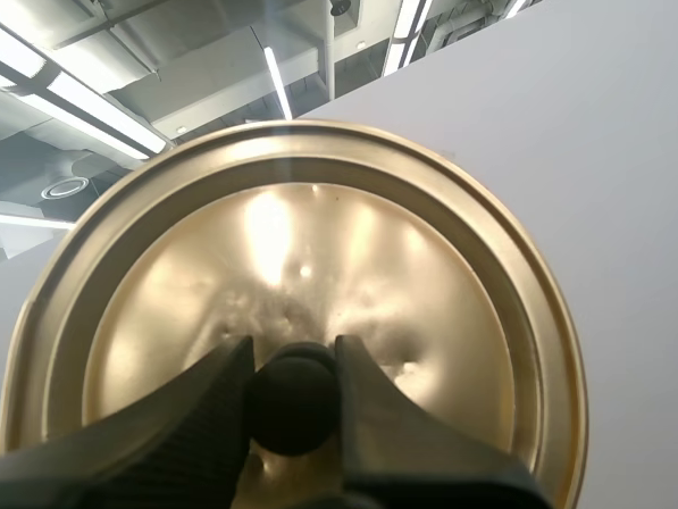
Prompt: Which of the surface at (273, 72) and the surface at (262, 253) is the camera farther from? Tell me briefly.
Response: My answer is the surface at (273, 72).

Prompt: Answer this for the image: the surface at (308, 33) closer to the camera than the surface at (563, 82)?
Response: nope

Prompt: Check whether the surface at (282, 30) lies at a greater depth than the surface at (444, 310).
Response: yep

